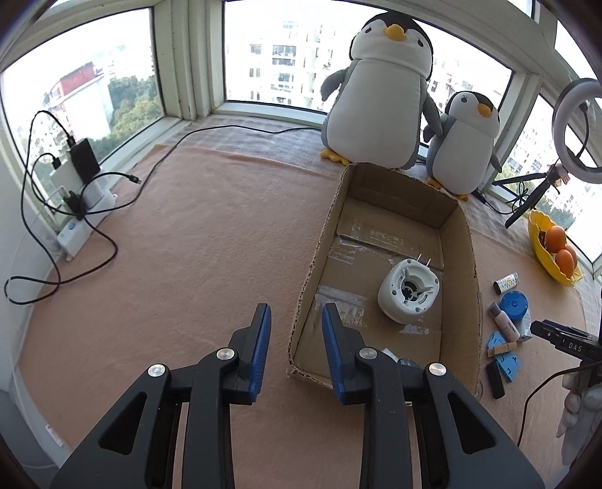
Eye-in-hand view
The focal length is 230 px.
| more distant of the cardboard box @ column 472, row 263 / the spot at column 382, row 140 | the spot at column 382, row 140 |
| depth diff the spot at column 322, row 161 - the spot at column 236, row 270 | 13.7 centimetres |
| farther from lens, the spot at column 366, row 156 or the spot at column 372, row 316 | the spot at column 366, row 156 |
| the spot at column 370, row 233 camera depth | 28.2 centimetres |
